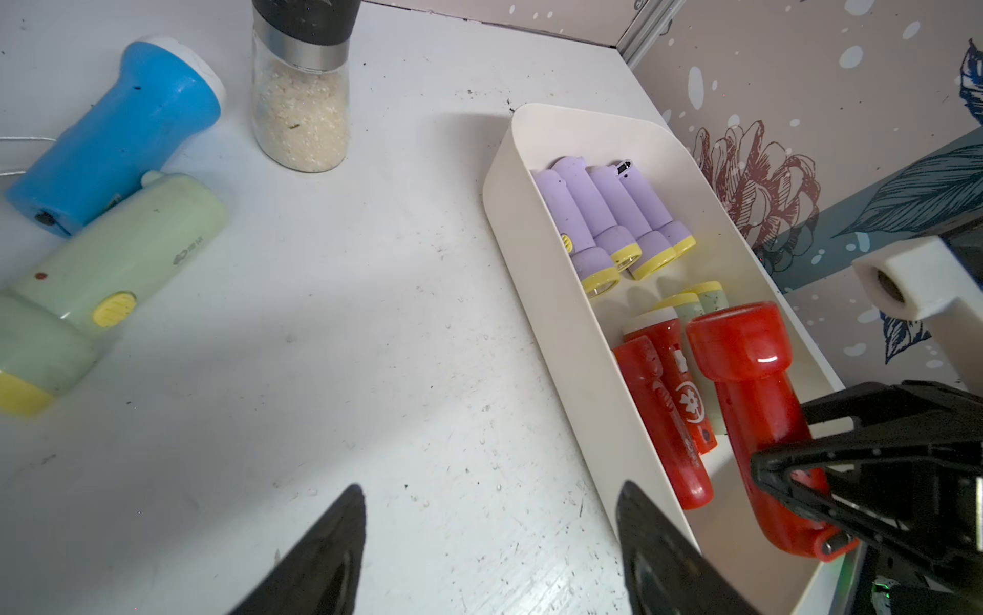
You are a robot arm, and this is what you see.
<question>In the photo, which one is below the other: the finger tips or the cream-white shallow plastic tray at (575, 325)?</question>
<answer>the finger tips</answer>
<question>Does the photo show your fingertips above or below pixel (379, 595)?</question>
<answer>above</answer>
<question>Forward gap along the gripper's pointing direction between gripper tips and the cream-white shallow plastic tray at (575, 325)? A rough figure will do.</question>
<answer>approximately 14 centimetres</answer>
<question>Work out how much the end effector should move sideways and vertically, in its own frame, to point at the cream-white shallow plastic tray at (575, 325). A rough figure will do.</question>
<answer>right 6 centimetres, then down 3 centimetres</answer>
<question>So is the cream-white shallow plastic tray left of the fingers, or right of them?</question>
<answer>right</answer>
